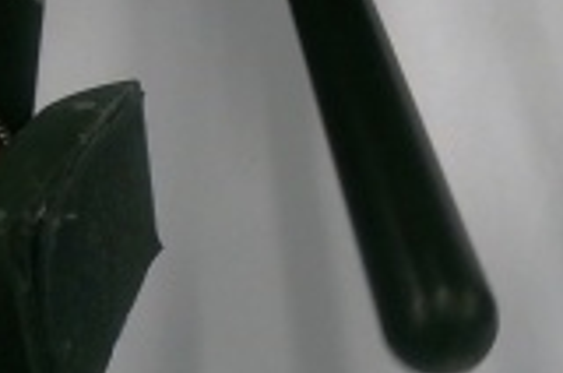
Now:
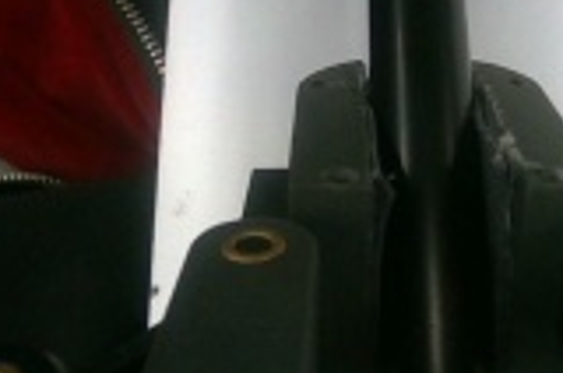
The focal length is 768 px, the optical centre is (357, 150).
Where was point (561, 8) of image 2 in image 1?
hidden
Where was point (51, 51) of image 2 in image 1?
out of view
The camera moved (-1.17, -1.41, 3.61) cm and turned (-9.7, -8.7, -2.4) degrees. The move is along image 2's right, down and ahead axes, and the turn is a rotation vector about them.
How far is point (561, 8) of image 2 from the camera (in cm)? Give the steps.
Same point in image 1: hidden, so can't triangulate
Depth ≈ 16.9 cm
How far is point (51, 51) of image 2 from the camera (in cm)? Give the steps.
Same point in image 1: out of view, so can't triangulate
Depth ≈ 20.4 cm
